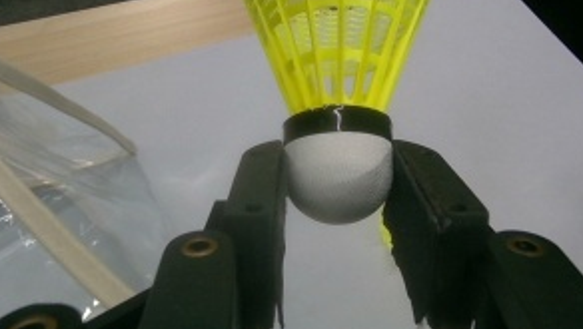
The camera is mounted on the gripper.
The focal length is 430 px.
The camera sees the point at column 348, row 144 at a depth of 9cm.
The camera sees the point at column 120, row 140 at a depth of 34cm.
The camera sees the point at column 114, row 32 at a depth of 44cm.
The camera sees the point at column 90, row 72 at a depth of 41cm.
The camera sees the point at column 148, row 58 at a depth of 44cm.
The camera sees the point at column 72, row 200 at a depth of 34cm.
